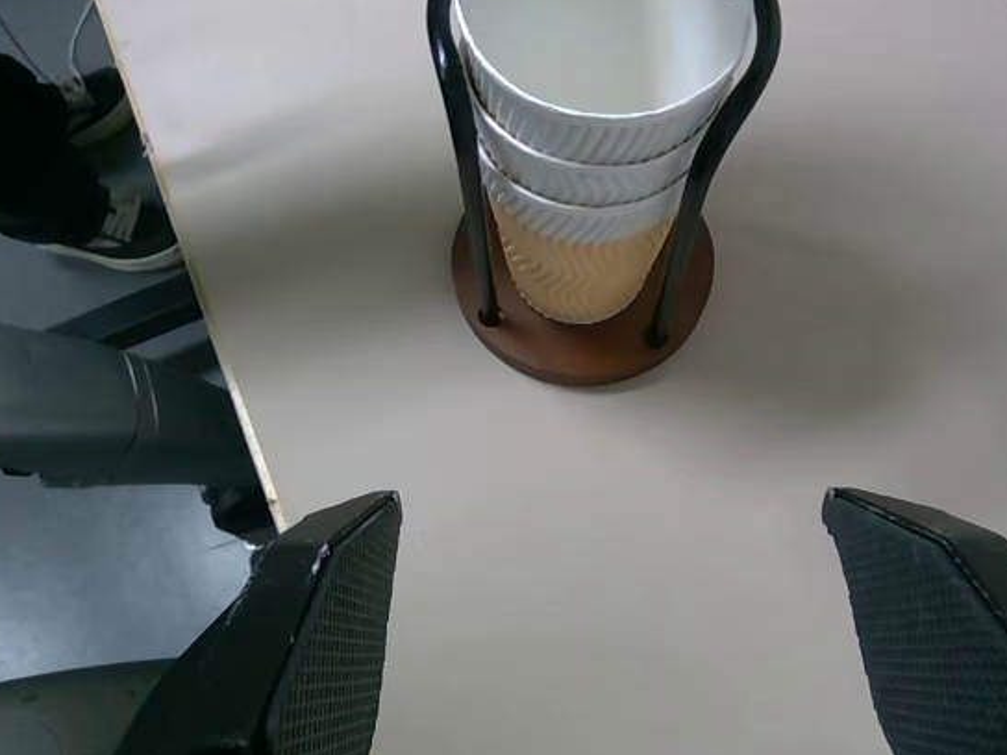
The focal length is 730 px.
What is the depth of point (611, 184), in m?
0.194
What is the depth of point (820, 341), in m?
0.307
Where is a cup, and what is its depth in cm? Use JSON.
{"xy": [643, 50], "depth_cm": 20.7}
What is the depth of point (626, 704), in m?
0.272
